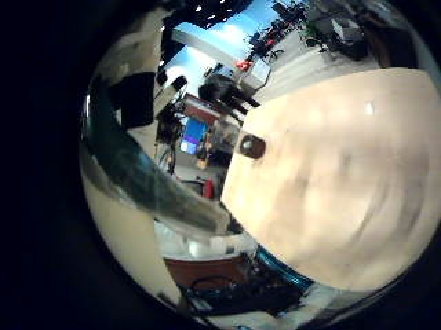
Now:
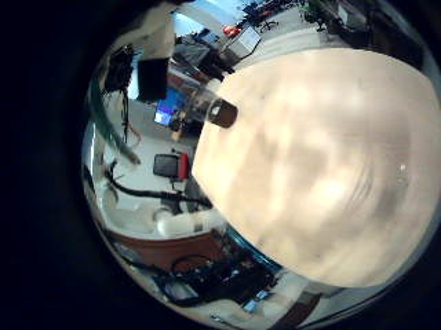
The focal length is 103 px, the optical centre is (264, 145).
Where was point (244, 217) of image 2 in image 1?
[278, 241]
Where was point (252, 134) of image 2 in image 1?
[282, 164]
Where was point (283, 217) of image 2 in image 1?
[315, 237]
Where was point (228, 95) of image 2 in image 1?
[254, 129]
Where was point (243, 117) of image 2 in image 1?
[271, 149]
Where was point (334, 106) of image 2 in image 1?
[350, 132]
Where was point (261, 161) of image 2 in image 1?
[292, 188]
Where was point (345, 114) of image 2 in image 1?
[361, 138]
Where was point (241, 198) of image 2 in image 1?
[275, 223]
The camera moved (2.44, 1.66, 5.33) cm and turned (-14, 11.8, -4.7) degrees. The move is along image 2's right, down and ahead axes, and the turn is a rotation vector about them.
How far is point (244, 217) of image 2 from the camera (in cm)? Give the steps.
In image 1: (278, 241)
Lens distortion: too large to triangulate
Depth by eye ~ 30.0 cm
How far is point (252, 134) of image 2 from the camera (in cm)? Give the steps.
In image 1: (282, 164)
Lens distortion: small
With the camera's turn undone = (282, 164) rotated by (14, -11.8, 4.7) degrees = (260, 139)
Shift in x = 260 - 252 = 8 px, too small to triangulate
Depth by eye ~ 35.7 cm
